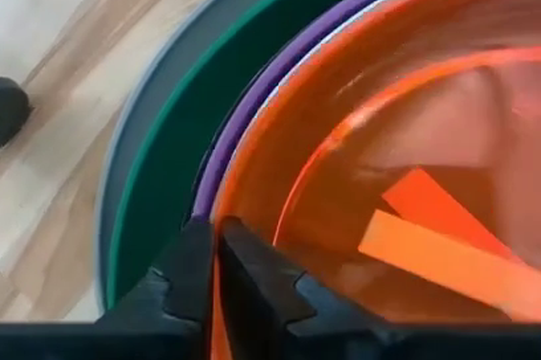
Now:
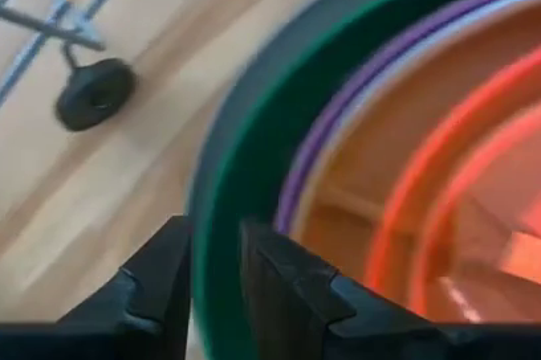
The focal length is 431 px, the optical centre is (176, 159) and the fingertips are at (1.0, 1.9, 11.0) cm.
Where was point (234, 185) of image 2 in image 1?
[138, 202]
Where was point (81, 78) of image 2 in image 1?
out of view
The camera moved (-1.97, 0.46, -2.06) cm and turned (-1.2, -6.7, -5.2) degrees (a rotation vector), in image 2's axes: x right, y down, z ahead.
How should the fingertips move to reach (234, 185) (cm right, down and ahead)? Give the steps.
In image 1: (138, 202)
Lens distortion: small
With the camera's turn undone = (138, 202) rotated by (1.2, 6.7, 5.2) degrees = (185, 191)
Disparity in x = 185 - 234 = -49 px
Pixels from centre = 185 - 176 = 9 px
Depth = (focal length × move right - pixels from centre × move ahead) / disparity = (431 × (-1.97) - 9 × (-2.06)) / (-49) = (-849.07 - (-18.54)) / (-49) = -830.53 / (-49) = 16.9 cm
Right of the camera = (x - centre x) × depth / focal length = (234 - 176) × 16.9 / 431 = 2.3 cm
Down from the camera = (y - centre y) × depth / focal length = (185 - 159) × 16.9 / 431 = 1.0 cm
Offset = (right, down, depth) - fingertips = (2.3, 1.0, 16.9) - (1.0, 1.9, 11.0) = (1.3, -0.9, 5.9) cm
If I closed now, would that point be between the fingertips? no
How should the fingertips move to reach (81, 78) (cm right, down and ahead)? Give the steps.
In image 1: out of view, so can't triangulate
Estimated depth ≈ 19.2 cm
Right of the camera = (x - centre x) × depth / focal length = (81 - 176) × 19.2 / 431 = -4.2 cm
Down from the camera = (y - centre y) × depth / focal length = (78 - 159) × 19.2 / 431 = -3.6 cm
Offset = (right, down, depth) - fingertips = (-4.2, -3.6, 19.2) - (1.0, 1.9, 11.0) = (-5.2, -5.5, 8.2) cm
If I closed now, would that point be between the fingertips? no
